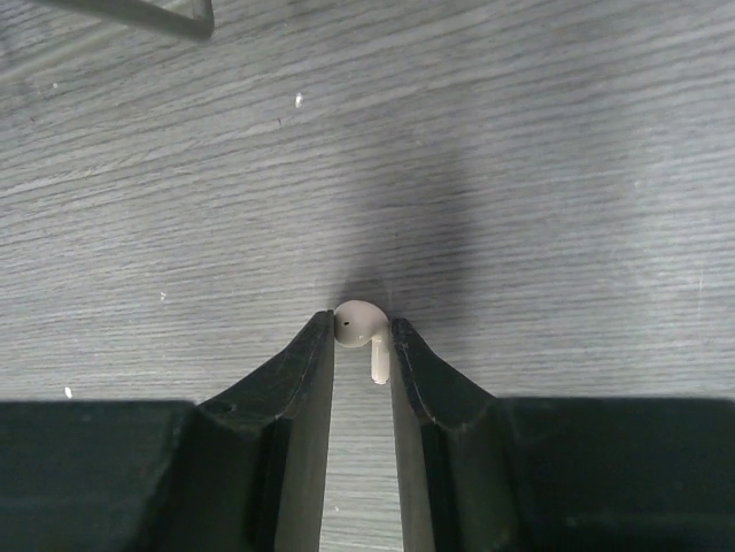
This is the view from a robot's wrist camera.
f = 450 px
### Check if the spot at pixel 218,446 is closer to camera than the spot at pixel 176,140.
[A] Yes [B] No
[A] Yes

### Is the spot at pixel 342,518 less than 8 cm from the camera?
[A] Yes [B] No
[B] No

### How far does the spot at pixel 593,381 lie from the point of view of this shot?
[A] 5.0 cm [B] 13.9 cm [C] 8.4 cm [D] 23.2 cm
[B] 13.9 cm

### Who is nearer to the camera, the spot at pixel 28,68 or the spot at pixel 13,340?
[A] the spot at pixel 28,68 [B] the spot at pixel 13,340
[A] the spot at pixel 28,68

